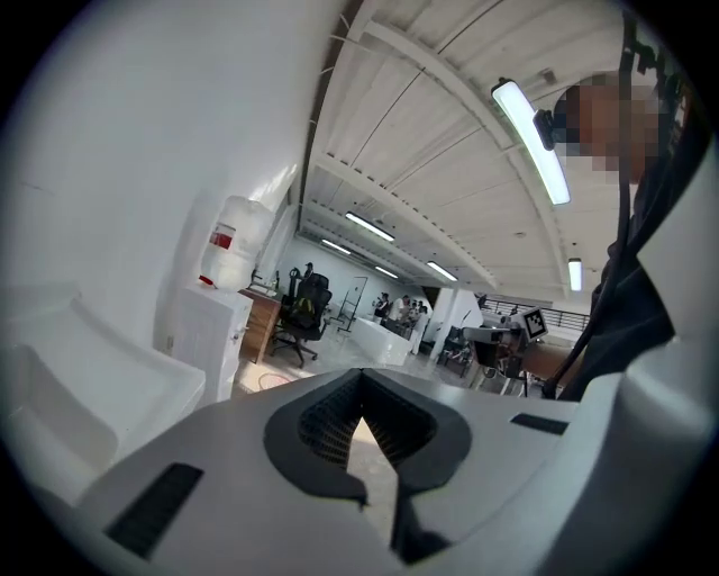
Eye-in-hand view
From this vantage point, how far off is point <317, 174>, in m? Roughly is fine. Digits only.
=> 2.8
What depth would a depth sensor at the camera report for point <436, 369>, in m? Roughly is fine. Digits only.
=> 3.9
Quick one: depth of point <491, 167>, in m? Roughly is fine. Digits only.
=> 1.3
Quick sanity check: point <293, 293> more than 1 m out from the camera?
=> yes
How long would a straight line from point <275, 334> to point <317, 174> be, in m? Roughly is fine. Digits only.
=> 2.9
